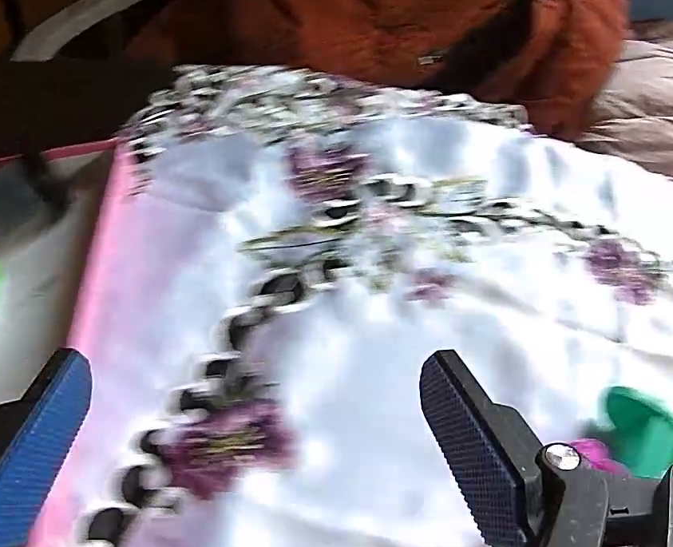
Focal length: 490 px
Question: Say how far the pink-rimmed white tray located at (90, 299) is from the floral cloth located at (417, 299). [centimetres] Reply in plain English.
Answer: As the crow flies, the pink-rimmed white tray located at (90, 299) to the floral cloth located at (417, 299) is 17.7 cm.

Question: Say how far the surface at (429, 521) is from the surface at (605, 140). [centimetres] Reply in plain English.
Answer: As the crow flies, the surface at (429, 521) to the surface at (605, 140) is 49.3 cm.

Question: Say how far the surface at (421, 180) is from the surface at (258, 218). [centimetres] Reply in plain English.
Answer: As the crow flies, the surface at (421, 180) to the surface at (258, 218) is 12.1 cm.

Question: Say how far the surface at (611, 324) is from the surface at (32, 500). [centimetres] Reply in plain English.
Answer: As the crow flies, the surface at (611, 324) to the surface at (32, 500) is 30.9 cm.

